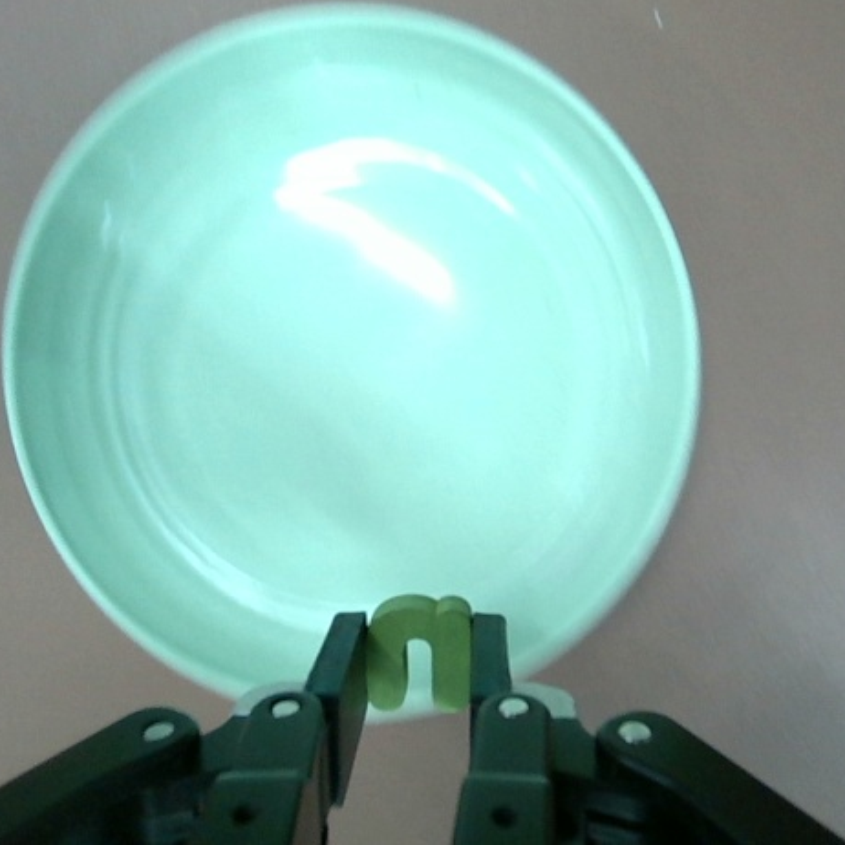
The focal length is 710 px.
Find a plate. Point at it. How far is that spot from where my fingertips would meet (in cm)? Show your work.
Where the fingertips would meet: pixel (416, 681), depth ≈ 16.4 cm
Plate: pixel (352, 341), depth ≈ 22.2 cm
Ahead = object depth - fingertip depth = 22.2 - 16.4 = 5.8 cm
Right of the fingertips ≈ -2.4 cm
Down from the fingertips ≈ -8.5 cm
Total distance = √(ahead² + right² + down²) = √(5.8² + (-2.4)² + (-8.5)²) = 10.6 cm
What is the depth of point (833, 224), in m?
0.216
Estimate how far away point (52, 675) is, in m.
0.237
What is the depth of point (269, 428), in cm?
22.5
